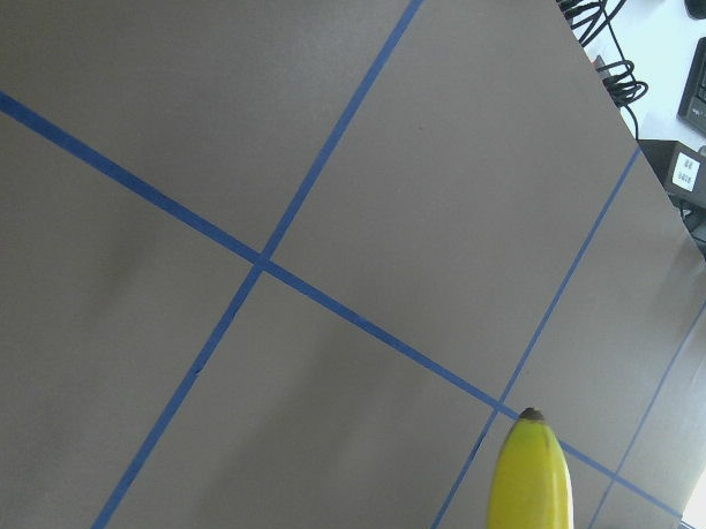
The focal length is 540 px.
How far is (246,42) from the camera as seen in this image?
0.400 m

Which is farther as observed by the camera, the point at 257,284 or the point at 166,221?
the point at 257,284

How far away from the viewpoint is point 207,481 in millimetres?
464

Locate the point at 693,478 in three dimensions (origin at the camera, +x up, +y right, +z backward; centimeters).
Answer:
(-45.7, 72.5, -112.3)

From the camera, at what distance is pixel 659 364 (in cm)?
90.6

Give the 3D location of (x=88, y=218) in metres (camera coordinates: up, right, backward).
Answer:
(0.032, -0.181, -0.368)

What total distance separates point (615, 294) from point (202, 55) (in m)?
0.654

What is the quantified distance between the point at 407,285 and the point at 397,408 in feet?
0.454

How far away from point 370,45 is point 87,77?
0.228 meters

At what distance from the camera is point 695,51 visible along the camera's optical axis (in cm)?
93.9

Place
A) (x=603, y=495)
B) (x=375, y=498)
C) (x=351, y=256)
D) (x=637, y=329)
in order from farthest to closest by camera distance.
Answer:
(x=603, y=495)
(x=637, y=329)
(x=375, y=498)
(x=351, y=256)

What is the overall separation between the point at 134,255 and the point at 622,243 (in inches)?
25.64

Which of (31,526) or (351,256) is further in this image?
(351,256)

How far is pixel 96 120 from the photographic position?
0.357m

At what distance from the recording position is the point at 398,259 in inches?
20.90

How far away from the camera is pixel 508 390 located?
2.230 feet

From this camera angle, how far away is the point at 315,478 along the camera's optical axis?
1.748ft

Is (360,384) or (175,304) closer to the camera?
(175,304)

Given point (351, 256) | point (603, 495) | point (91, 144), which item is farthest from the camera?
point (603, 495)

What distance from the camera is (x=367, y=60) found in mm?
461

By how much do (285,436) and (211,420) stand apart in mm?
79

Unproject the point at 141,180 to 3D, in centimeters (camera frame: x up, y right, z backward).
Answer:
(6.0, -15.0, -38.1)

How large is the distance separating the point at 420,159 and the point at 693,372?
0.810m
